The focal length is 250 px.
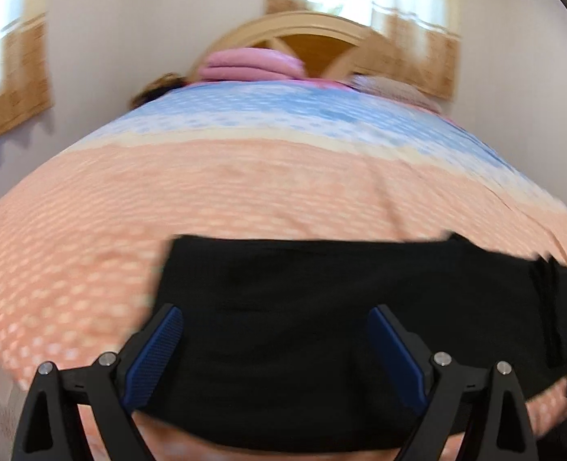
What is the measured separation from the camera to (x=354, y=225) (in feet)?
0.801

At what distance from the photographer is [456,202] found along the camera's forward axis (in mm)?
291

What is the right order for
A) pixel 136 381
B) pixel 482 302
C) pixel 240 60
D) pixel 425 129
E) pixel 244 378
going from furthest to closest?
pixel 240 60 > pixel 425 129 > pixel 482 302 > pixel 244 378 > pixel 136 381

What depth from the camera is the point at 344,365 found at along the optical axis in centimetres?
12.2

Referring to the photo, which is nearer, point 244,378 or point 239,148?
point 244,378

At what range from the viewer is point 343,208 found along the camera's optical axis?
0.266 meters

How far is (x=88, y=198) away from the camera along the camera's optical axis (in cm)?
24.7

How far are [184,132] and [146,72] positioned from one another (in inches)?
70.82

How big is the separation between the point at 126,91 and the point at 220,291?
2117mm

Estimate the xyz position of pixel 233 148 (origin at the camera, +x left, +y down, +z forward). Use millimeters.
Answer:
(79, -129, 371)

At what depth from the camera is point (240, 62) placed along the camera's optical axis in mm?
1152

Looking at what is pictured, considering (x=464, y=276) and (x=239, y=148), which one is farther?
(x=239, y=148)

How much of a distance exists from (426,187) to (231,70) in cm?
129.0

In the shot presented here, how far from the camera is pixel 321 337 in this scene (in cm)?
13.4

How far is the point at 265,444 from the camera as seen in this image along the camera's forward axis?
0.282 feet

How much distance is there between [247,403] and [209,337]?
0.044 m

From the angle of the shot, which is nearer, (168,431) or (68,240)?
(168,431)

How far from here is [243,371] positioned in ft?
0.376

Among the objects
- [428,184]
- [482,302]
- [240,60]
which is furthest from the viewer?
[240,60]

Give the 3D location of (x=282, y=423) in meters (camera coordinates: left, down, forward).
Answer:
(0.000, 0.094, 0.094)

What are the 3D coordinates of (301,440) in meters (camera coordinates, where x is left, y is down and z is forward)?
(-0.010, 0.101, 0.088)

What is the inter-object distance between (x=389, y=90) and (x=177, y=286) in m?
1.620

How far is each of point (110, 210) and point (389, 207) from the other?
0.323m
